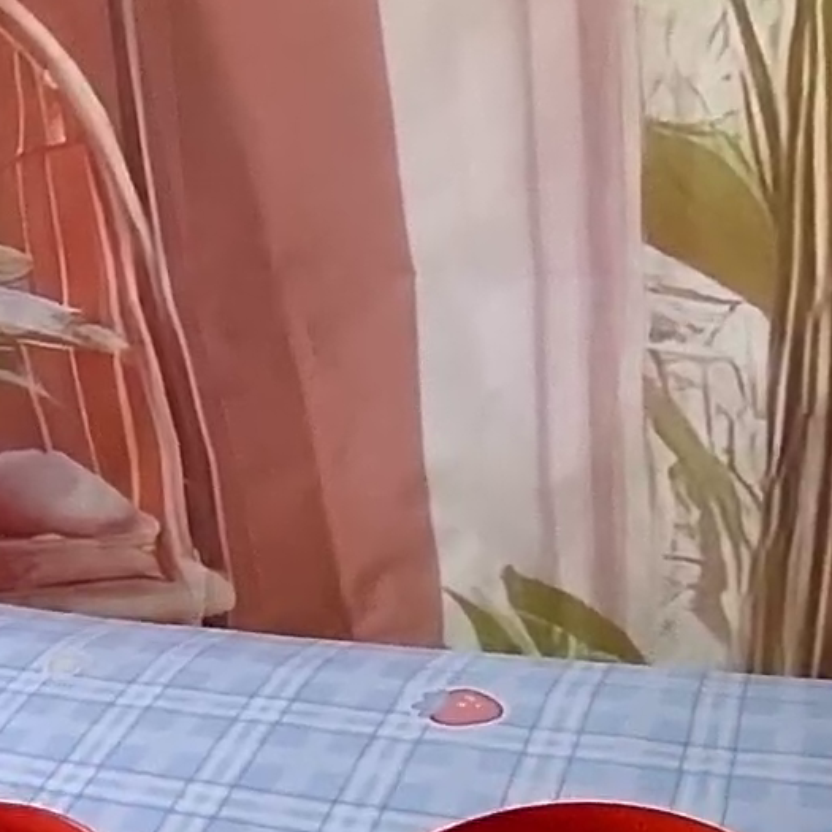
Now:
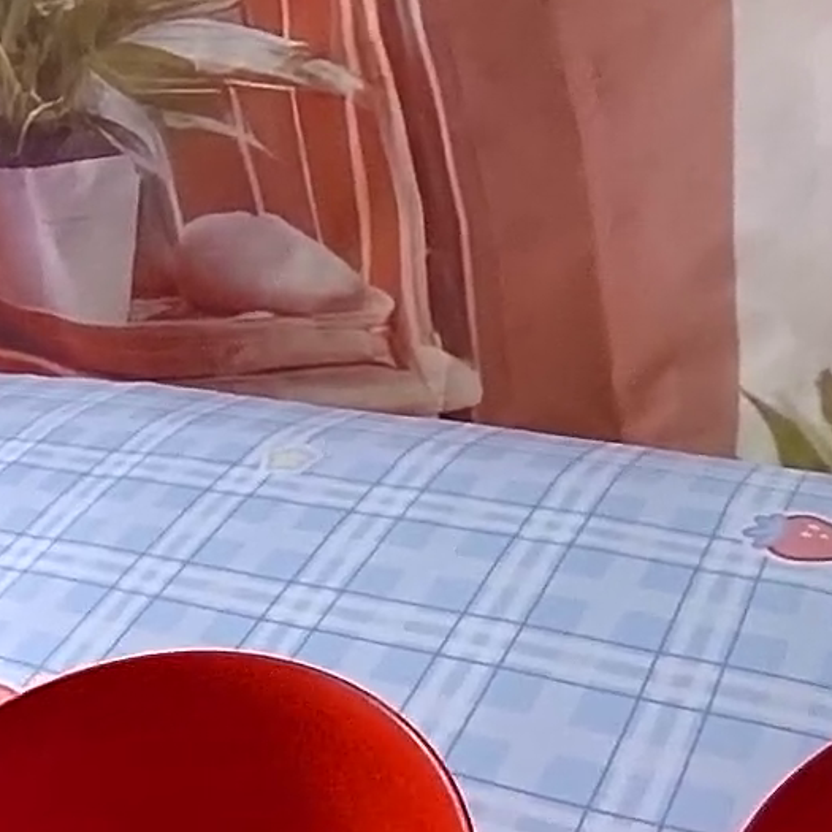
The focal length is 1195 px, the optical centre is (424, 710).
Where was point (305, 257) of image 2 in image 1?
[86, 488]
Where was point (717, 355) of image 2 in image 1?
[421, 561]
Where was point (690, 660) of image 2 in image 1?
[358, 805]
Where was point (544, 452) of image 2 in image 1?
[267, 650]
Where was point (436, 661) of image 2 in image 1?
[168, 816]
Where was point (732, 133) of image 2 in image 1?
[419, 377]
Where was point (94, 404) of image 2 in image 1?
out of view
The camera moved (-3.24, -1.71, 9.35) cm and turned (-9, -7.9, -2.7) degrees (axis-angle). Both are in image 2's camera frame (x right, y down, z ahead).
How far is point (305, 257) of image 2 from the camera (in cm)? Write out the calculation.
Match in image 1: (86, 488)
Lens distortion: too large to triangulate
Estimated depth ≈ 48.1 cm
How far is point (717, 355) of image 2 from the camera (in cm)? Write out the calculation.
Match in image 1: (421, 561)
Lens distortion: too large to triangulate
Estimated depth ≈ 42.7 cm
